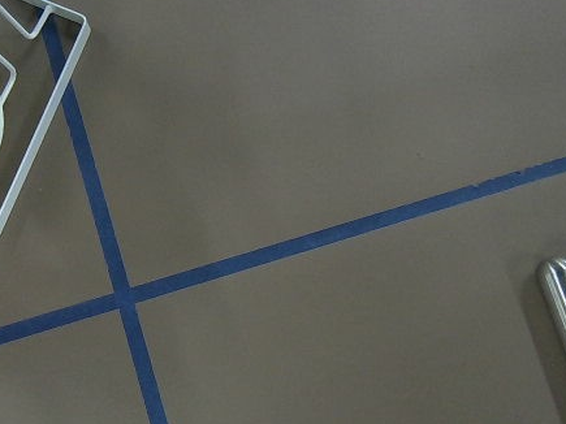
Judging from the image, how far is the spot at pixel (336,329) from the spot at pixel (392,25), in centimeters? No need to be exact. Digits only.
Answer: 20
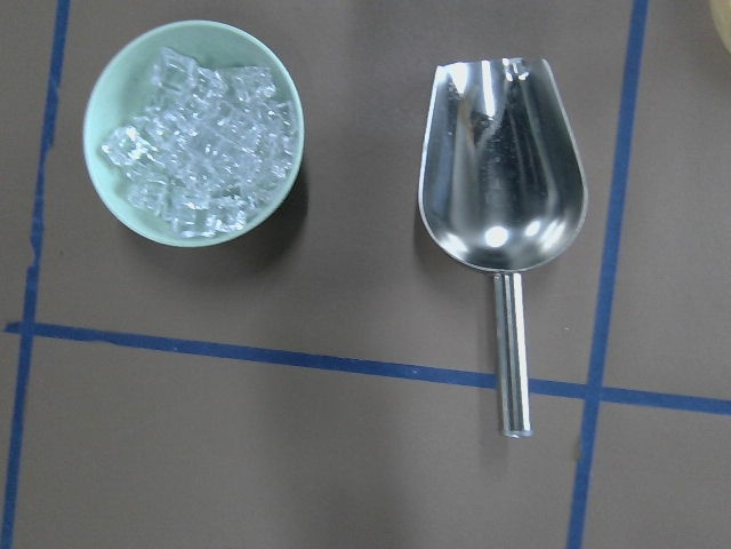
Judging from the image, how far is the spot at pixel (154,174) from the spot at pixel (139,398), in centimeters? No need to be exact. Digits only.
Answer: 16
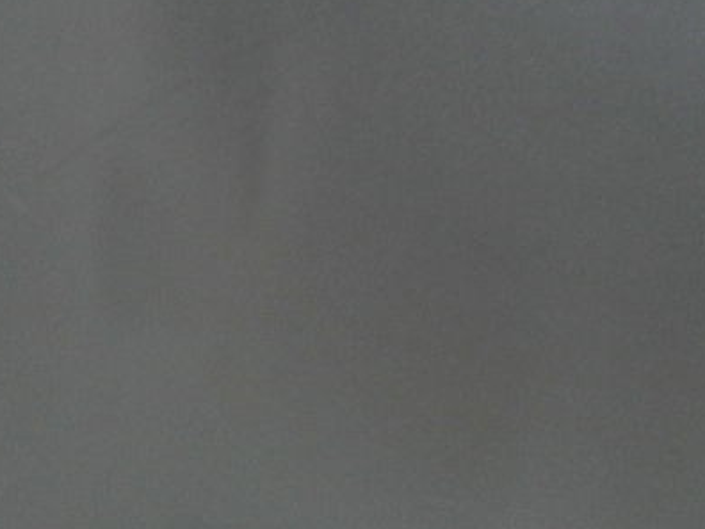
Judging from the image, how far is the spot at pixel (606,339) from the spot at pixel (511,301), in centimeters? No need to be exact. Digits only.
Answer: 3
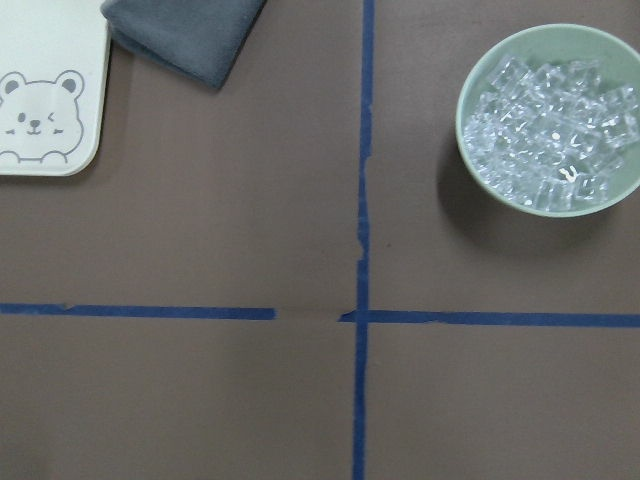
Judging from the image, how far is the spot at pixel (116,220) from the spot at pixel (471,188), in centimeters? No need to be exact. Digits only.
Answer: 31
